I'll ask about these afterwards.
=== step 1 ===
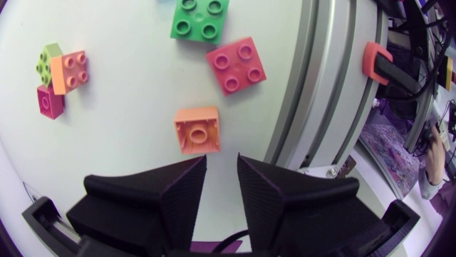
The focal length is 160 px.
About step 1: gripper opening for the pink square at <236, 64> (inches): 1.2
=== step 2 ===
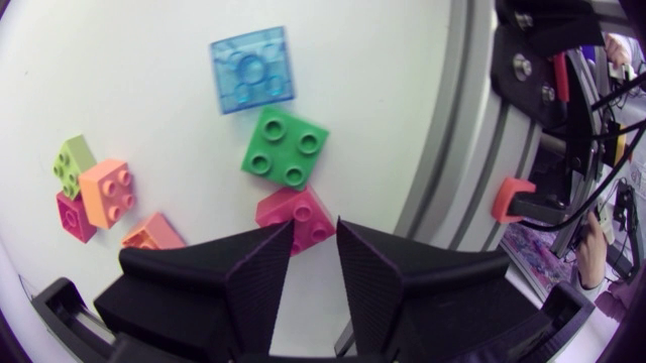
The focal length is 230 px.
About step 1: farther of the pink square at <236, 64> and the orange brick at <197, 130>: orange brick
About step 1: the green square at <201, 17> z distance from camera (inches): 3.3
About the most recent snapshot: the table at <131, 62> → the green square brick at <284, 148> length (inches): 4.1
